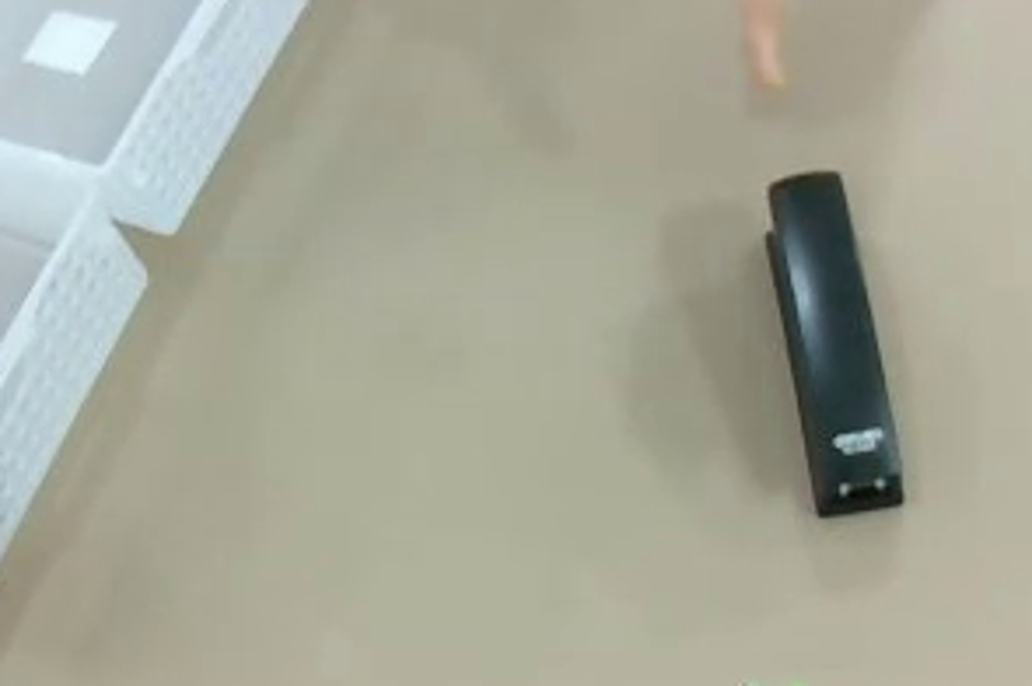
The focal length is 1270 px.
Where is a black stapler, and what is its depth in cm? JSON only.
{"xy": [848, 428], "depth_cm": 41.2}
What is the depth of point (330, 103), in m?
0.59
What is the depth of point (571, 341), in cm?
50.4
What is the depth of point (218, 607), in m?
0.51
